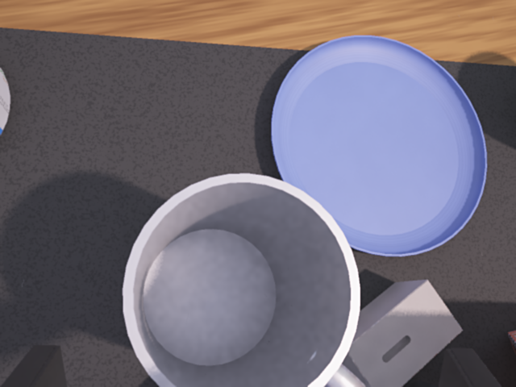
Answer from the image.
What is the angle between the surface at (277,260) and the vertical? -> 0°
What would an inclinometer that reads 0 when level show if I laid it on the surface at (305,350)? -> 90°
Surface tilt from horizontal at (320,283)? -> 90°
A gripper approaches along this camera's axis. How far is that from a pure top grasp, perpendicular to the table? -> 19°
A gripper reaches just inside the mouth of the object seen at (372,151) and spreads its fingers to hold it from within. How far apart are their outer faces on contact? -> 143 mm
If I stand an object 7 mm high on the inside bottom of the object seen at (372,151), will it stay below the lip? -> yep
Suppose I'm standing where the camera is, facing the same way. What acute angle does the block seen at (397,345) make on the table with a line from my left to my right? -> 35°
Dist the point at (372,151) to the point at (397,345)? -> 119 mm
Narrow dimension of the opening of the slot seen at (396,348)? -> 4 mm
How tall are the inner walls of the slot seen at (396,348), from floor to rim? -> 4 mm
